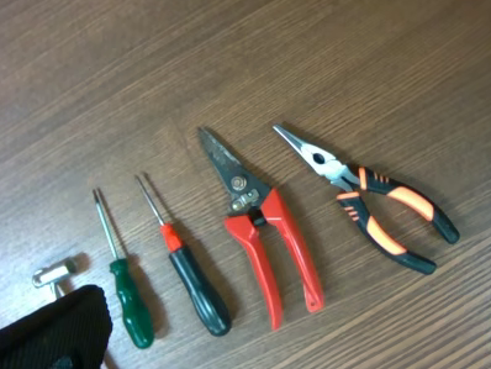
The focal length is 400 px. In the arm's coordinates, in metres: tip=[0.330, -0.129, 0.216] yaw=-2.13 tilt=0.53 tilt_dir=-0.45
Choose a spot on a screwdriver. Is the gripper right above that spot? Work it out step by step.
Screwdriver: at (137, 320)
Going straight down, the gripper lands at: (322, 230)
Gap right in the image ≈ -0.146 m
Gap up in the image ≈ -0.070 m
Image right, in the arm's axes = (cos(yaw), sin(yaw)) = (cos(-2.13), sin(-2.13)) = (-0.531, -0.848)
Image up, in the arm's axes = (-sin(yaw), cos(yaw)) = (0.848, -0.531)
Move = gap right × image right + gap up × image up = -0.146 × (-0.531, -0.848) + (-0.070) × (0.848, -0.531) = (0.018, 0.161) m
Target = tip + move = (0.330, -0.129) + (0.018, 0.161) = (0.348, 0.032) m
Length of the move = √(0.018² + 0.161²) = 0.162 m
Lined up (within 0.02 m)? 0.162 ≥ 0.02, so no
